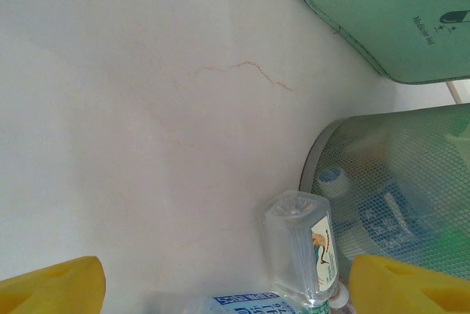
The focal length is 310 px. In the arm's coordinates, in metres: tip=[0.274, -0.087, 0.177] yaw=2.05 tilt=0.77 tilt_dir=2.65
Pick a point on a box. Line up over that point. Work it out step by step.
Box: at (392, 18)
Going straight down, the gripper lands at: (87, 200)
Error right in the picture ≈ 0.292 m
Error up in the picture ≈ 0.171 m
Picture right, in the arm's axes = (cos(yaw), sin(yaw)) = (cos(2.05), sin(2.05)) = (-0.461, 0.887)
Picture up, in the arm's axes = (-sin(yaw), cos(yaw)) = (-0.887, -0.461)
Move = error right × picture right + error up × picture up = 0.292 × (-0.461, 0.887) + 0.171 × (-0.887, -0.461) = (-0.286, 0.180) m
Target = tip + move = (0.274, -0.087) + (-0.286, 0.180) = (-0.012, 0.093) m
Length of the move = √((-0.286)² + 0.180²) = 0.338 m
Lined up already (within 0.02 m)? 0.338 ≥ 0.02, so no
